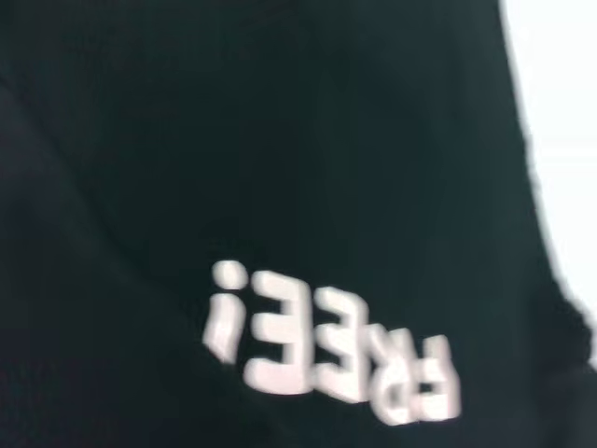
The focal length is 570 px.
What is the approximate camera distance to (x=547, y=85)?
612 millimetres

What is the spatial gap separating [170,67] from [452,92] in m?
0.263

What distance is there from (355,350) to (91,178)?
5.70 inches

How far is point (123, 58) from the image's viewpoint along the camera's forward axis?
24.5 centimetres

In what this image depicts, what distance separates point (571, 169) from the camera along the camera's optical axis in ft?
1.897

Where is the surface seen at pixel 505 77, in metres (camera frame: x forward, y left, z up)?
(0.534, -0.198, 0.140)

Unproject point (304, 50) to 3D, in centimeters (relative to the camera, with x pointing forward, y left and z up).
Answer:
(33.7, -0.7, 10.4)

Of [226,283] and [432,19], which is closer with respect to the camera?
[226,283]

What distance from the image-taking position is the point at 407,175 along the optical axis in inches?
14.30

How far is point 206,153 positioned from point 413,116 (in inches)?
7.51

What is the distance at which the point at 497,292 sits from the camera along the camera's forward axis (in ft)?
1.270

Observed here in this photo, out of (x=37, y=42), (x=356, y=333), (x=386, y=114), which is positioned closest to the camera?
(x=37, y=42)

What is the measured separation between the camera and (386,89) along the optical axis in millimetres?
384

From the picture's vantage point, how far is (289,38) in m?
0.331

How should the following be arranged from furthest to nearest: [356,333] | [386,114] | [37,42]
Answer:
1. [386,114]
2. [356,333]
3. [37,42]

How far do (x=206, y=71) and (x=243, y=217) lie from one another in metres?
0.076

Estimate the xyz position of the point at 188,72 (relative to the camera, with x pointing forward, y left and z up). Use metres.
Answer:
(0.268, 0.048, 0.073)

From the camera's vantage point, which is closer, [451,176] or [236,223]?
[236,223]

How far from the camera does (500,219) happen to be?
1.406 feet

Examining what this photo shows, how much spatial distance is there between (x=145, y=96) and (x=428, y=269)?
0.632 feet

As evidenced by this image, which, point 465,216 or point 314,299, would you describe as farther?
point 465,216

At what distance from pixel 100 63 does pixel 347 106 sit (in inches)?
6.21

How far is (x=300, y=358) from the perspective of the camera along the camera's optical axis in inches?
9.81
